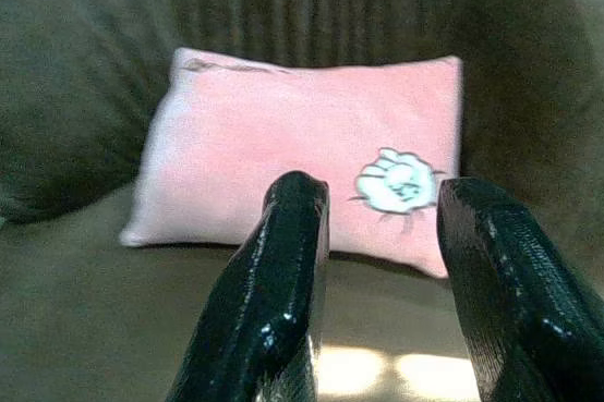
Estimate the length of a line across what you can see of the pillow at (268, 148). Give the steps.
Physical span ≈ 36.6 cm
Edge pixels: (148, 136), (457, 168)
Span in pixels = sqrt((457 - 148)^2 + (168 - 136)^2) = 311 px
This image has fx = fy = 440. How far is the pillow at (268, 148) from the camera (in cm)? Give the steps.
Depth = focal length * physical span / span in pixels = 440 * 36.6 / 311 = 51.8 cm
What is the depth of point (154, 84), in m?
0.615
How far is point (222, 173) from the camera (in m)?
0.484
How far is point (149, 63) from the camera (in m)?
0.604
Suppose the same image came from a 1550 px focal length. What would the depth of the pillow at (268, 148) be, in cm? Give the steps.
Depth = focal length * physical span / span in pixels = 1550 * 36.6 / 311 = 182.4 cm
